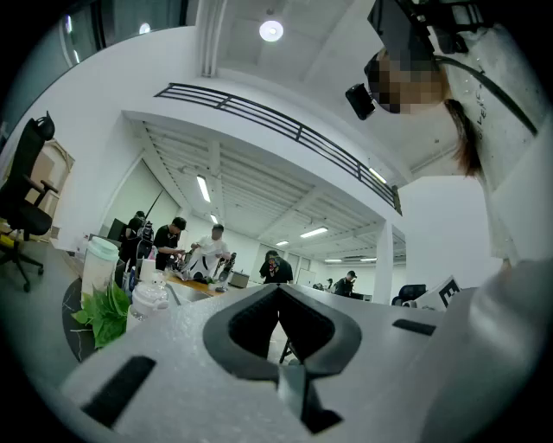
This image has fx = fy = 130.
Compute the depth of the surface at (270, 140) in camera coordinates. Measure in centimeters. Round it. Looks like 163 cm.
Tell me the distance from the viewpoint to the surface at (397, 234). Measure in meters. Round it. 2.40 m, roughly.
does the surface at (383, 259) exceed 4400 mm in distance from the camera No
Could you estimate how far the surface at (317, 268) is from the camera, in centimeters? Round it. Roughly 522 cm from the viewpoint.
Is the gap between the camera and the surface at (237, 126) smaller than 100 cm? No
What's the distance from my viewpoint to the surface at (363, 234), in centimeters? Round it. 291 cm or so.
